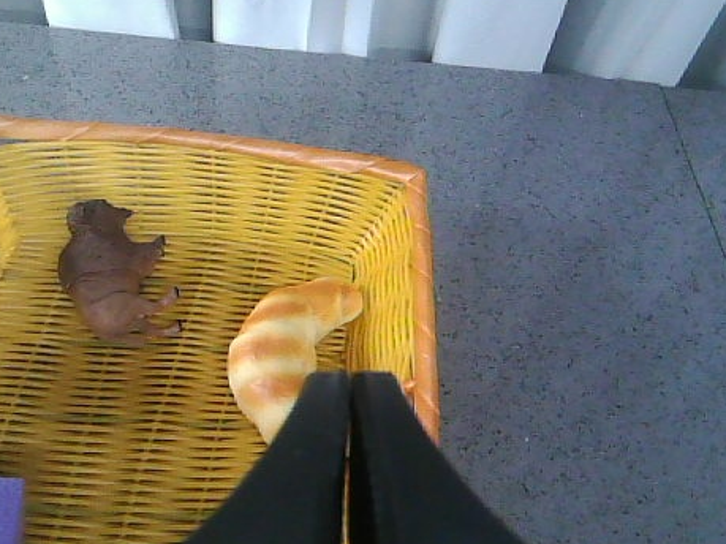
nearest pick (point 76,402, point 513,111) - point 76,402
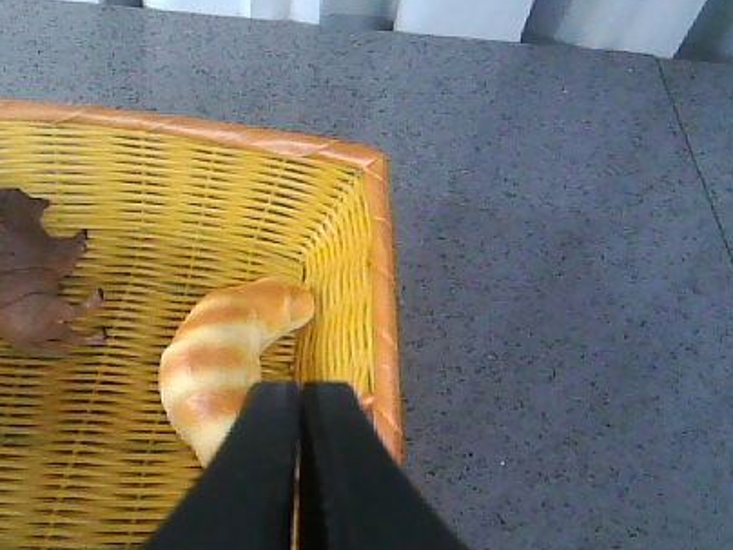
nearest pick (point 202,264, point 260,467) - point 260,467
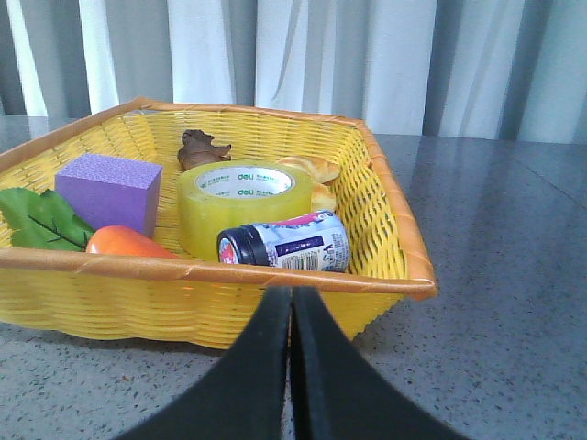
nearest pick (point 127,29, point 280,354) - point 280,354
